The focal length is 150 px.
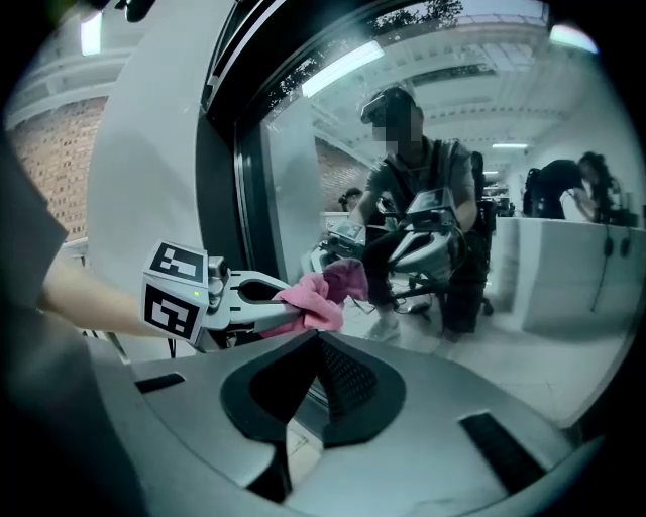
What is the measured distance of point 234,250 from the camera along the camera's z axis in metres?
0.330

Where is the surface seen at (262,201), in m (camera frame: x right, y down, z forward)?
(-0.157, -0.146, 0.379)

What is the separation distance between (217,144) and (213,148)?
1.6 centimetres

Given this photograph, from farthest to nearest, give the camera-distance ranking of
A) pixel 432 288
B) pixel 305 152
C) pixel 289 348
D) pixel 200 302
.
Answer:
pixel 432 288 → pixel 305 152 → pixel 200 302 → pixel 289 348

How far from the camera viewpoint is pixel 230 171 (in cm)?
30.6

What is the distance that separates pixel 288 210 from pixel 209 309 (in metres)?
0.383

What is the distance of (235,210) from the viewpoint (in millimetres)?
325

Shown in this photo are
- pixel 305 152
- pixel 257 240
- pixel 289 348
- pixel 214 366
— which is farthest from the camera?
pixel 305 152

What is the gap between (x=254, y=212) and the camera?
0.361m

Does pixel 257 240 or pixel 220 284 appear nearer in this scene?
pixel 220 284

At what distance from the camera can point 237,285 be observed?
0.191 meters

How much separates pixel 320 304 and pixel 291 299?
0.131ft

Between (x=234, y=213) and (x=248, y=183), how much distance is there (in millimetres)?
88

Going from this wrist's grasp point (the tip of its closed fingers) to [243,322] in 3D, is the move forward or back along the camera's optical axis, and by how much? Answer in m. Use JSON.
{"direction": "forward", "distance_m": 0.047}

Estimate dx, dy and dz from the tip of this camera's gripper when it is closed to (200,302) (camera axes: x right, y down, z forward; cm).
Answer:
(-9.9, -1.2, 0.2)

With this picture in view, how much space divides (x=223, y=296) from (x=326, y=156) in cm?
327.5

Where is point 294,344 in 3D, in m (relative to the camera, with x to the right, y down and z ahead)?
(-0.016, 0.053, 0.083)

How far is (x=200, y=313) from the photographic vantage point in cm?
11.0

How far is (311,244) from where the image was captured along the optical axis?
56.3cm

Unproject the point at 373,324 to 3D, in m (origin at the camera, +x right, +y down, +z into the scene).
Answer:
(0.291, 0.383, 0.777)

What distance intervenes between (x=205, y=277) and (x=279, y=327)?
0.376ft

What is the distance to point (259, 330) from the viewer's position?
0.172m

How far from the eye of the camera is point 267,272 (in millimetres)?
399

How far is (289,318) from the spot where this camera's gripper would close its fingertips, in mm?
96

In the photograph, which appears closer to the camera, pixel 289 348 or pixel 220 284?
pixel 289 348

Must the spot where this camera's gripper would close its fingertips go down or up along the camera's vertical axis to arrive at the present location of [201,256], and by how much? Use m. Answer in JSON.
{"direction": "up", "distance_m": 0.052}

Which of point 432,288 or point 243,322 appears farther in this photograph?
point 432,288
